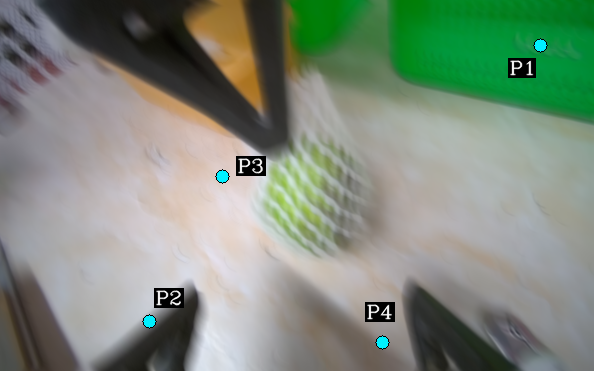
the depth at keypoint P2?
Approximately 155 millimeters.

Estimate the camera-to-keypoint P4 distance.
Approximately 129 millimeters.

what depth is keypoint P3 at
Approximately 215 millimeters.

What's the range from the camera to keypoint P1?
Approximately 153 millimeters.

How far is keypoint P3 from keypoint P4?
Approximately 185 millimeters.

